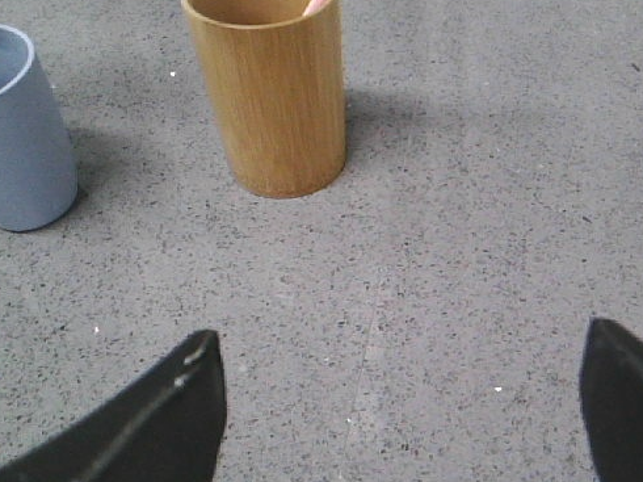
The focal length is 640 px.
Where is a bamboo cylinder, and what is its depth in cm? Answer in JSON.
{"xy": [269, 59], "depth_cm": 33.2}
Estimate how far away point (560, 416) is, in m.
0.33
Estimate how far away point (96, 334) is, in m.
0.35
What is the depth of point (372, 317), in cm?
36.0
